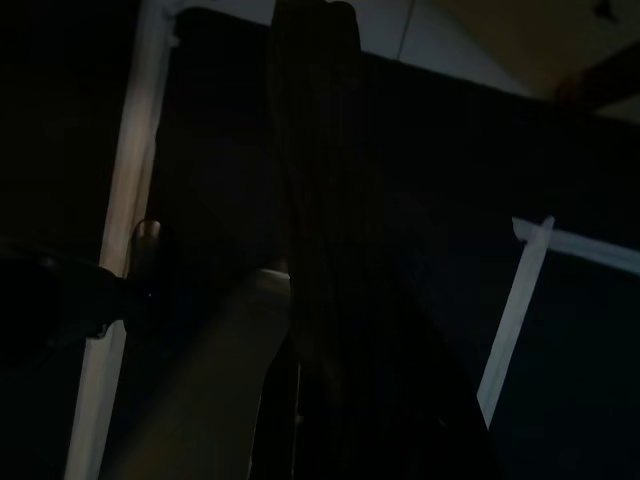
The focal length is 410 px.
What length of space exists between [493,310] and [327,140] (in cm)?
57.3

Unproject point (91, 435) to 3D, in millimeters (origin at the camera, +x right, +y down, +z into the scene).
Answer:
(-372, 326, 645)

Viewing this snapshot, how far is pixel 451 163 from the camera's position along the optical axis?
1.899 feet

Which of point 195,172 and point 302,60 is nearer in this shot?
point 302,60

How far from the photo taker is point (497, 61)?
22.83 inches

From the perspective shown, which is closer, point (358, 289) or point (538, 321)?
point (358, 289)

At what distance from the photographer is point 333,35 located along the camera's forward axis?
0.095 meters

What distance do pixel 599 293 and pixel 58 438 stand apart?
87.4 cm

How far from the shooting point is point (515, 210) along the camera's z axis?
1.896ft

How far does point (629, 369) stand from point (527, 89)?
434 mm

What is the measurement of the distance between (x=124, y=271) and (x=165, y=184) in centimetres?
14.7

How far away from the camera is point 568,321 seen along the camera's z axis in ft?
1.908

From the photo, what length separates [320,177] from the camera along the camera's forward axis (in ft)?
0.269

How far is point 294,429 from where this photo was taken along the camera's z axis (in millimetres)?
62

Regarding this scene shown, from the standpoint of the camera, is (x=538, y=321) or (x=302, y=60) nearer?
(x=302, y=60)

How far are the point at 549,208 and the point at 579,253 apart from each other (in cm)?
7.9

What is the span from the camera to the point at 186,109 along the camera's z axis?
57.6cm

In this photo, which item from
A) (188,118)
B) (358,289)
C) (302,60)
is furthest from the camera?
(188,118)

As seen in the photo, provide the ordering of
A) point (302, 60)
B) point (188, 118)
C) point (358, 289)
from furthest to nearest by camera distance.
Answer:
1. point (188, 118)
2. point (302, 60)
3. point (358, 289)

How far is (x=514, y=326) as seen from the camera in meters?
0.583

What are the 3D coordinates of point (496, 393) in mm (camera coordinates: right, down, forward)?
(258, 235, 589)

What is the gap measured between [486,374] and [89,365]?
60.7 cm

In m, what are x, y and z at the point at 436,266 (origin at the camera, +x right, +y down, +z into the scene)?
(0.168, 0.047, 0.584)
